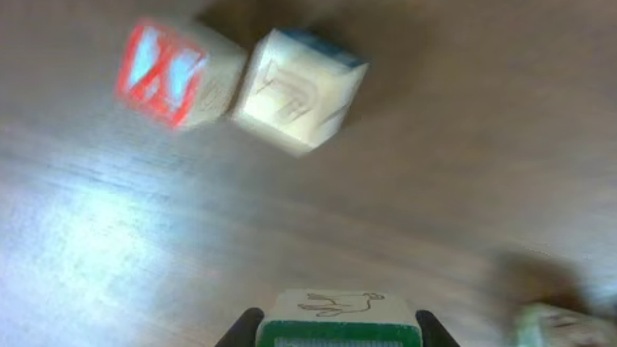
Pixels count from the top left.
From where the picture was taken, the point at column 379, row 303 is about 86 millimetres away.
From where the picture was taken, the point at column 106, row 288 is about 244 millimetres away.
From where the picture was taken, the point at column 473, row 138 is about 158 millimetres away.
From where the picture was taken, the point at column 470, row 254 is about 171 millimetres away.
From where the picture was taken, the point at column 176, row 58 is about 153 millimetres away.
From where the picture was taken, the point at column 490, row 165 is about 158 millimetres away.
